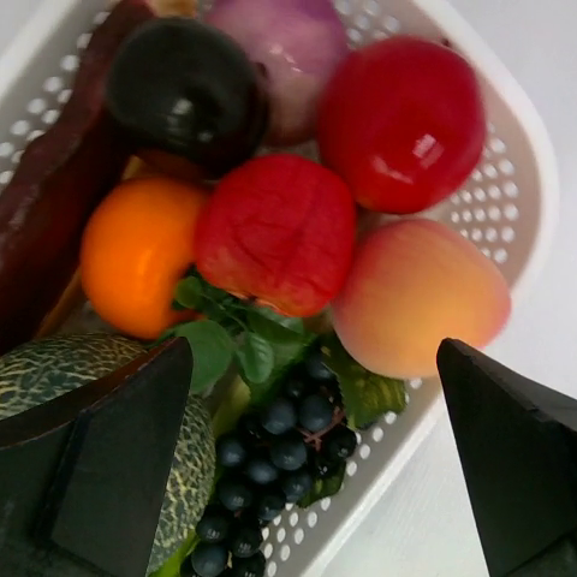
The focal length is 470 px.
If a robot mixed up left and right and fetched what it thought was the right one of the peach ball located at column 422, row 287 and the orange ball located at column 138, row 233 in this image, which would it bring, the orange ball located at column 138, row 233 or the peach ball located at column 422, row 287?
[A] the orange ball [B] the peach ball
=> A
In a 1x2 grid whose cells are indexed by increasing x, which cell contains the white perforated basket located at column 505, row 209, column 0 or column 1?
[A] column 1 [B] column 0
=> A
A mislabeled point sits on the peach ball located at column 422, row 287 although it was supposed to mark the orange ball located at column 138, row 233. Is the mistake an offset to the right or left?
[A] left [B] right
=> B
